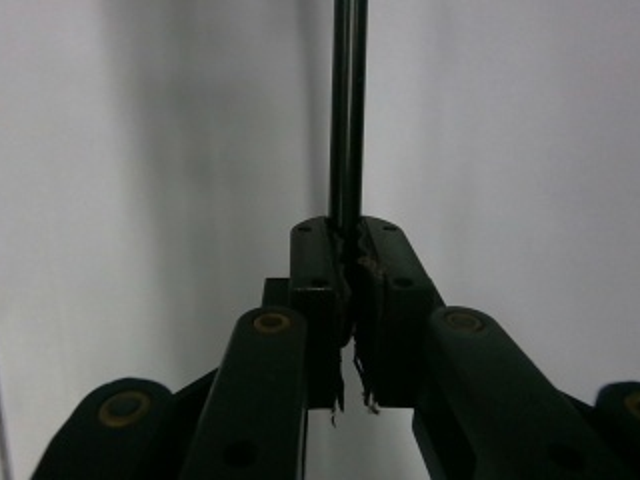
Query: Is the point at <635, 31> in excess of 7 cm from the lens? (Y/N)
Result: Y
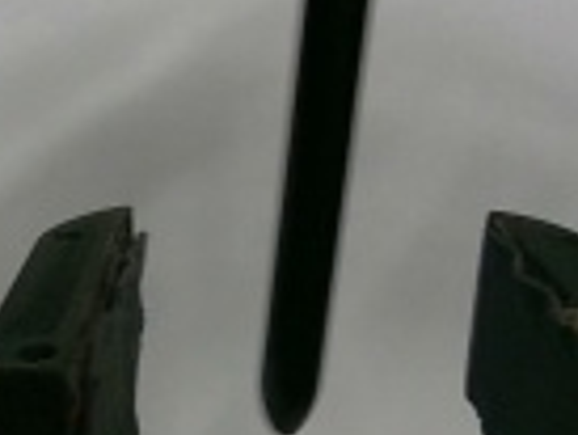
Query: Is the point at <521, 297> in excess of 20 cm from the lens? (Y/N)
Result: N
